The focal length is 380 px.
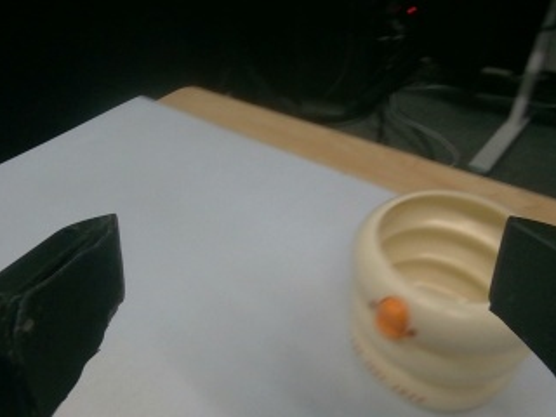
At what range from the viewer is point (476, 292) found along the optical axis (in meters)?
0.260

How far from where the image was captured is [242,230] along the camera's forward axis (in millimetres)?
365

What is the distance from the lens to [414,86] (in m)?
1.928

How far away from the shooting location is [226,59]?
1610 millimetres

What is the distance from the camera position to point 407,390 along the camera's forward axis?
22.1 cm

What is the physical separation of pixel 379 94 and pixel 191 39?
0.897 m

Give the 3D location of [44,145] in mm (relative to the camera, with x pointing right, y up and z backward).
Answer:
(-335, 91, -530)

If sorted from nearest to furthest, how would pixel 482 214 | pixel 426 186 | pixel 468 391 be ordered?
pixel 468 391 → pixel 482 214 → pixel 426 186

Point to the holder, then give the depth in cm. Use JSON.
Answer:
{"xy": [440, 296], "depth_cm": 17.8}

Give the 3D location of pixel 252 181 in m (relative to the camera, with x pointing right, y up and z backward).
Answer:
(-0.028, 0.030, -0.420)

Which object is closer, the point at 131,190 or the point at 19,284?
the point at 19,284

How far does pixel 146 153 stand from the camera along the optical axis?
0.487 metres

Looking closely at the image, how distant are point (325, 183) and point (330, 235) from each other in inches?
3.03

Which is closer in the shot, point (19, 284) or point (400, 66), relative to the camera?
point (19, 284)

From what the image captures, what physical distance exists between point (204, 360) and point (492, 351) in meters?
0.182

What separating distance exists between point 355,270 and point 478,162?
1.348 m

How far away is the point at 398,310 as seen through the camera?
182 mm

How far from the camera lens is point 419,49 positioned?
1923 mm
